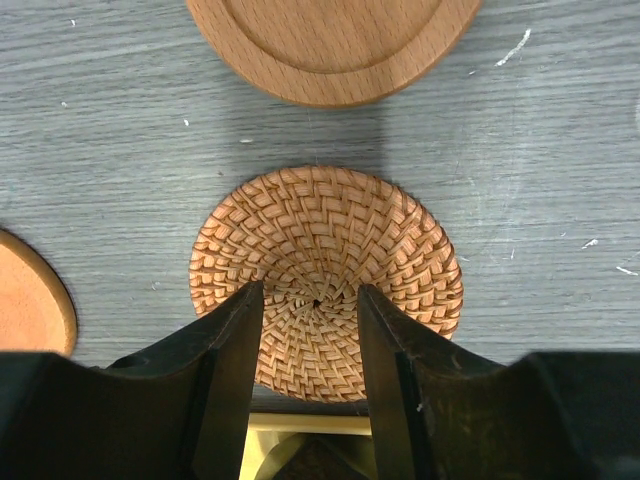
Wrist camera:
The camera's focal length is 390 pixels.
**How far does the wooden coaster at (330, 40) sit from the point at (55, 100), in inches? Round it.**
approx. 4 in

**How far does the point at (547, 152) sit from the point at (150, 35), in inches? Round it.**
approx. 5 in

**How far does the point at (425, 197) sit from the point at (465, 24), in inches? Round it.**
approx. 2 in

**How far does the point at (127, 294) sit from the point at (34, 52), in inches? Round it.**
approx. 4 in

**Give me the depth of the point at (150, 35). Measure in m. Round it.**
approx. 0.13 m

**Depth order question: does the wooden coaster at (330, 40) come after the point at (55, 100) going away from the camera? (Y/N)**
N

